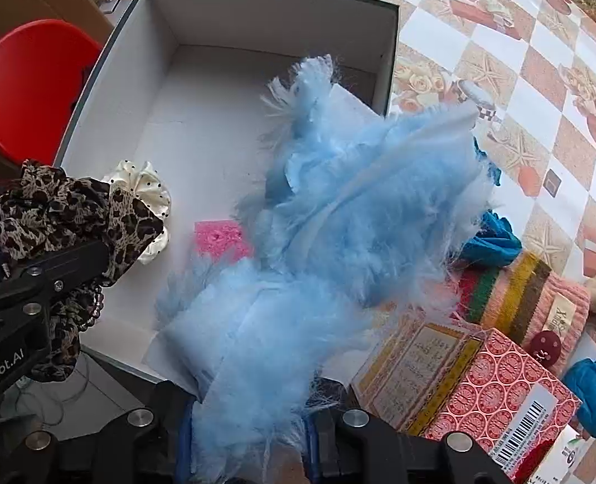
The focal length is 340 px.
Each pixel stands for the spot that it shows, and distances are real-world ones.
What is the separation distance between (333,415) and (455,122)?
0.081 m

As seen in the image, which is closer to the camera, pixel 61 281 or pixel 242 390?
pixel 242 390

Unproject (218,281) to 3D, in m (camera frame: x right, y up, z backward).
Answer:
(-0.021, -0.010, -0.087)

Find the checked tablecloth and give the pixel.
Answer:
(526, 67)

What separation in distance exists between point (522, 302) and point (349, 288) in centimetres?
20.9

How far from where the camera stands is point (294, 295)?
0.081 m

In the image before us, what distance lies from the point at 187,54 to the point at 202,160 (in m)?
0.124

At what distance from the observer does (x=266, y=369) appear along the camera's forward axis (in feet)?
0.243

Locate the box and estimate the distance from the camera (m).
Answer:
[113,84], 0.221 m

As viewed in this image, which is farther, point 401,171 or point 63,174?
point 63,174

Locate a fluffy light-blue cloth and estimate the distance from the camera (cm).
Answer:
[336, 229], 8.2 cm

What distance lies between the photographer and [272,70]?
0.960 feet

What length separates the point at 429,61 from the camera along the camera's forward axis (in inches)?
11.54

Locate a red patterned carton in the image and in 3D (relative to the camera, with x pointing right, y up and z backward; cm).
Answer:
[475,385], at (7.6, -5.7, -12.0)

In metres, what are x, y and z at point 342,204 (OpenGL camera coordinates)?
(0.011, 0.009, -0.081)

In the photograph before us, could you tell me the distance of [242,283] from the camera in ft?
0.278

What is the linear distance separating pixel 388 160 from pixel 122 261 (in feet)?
0.451

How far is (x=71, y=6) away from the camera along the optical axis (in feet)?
1.769

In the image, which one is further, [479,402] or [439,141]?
[479,402]

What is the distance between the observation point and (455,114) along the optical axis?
0.263ft

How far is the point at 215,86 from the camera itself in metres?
0.293
